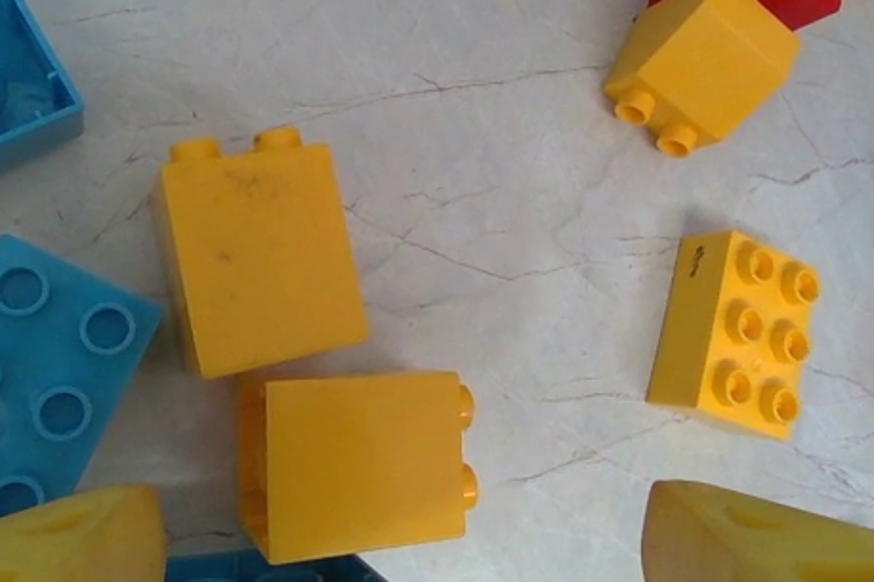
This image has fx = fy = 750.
> Sorting the image centre and the yellow lego at (735, 332) by x descending, which comes first, the object or the centre?
The object
> Seen by the camera, which item is not farther left, the yellow lego at (735, 332) or the yellow block brick at (350, 462)?
The yellow lego
